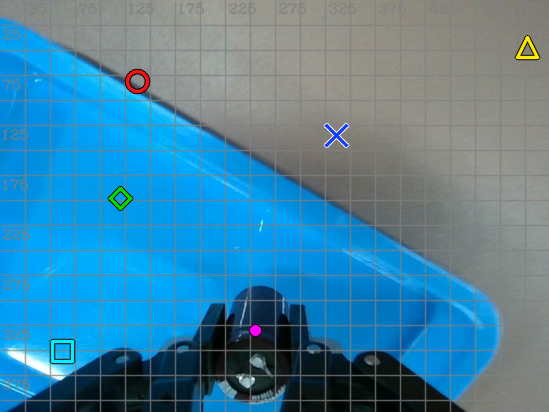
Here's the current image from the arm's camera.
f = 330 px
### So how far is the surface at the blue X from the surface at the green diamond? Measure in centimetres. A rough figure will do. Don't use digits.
fourteen centimetres

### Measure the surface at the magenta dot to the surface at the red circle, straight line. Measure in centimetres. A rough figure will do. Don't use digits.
fifteen centimetres

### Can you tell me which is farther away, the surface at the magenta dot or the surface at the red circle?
the surface at the red circle

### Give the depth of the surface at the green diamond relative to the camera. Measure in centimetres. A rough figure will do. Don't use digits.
twenty centimetres

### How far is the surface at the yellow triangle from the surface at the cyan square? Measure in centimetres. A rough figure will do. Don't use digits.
thirty-five centimetres

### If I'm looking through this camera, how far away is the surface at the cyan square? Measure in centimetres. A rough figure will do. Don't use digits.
twenty-three centimetres

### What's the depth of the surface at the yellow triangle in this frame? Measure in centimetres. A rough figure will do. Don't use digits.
eighteen centimetres

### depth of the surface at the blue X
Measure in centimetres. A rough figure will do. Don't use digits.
nineteen centimetres

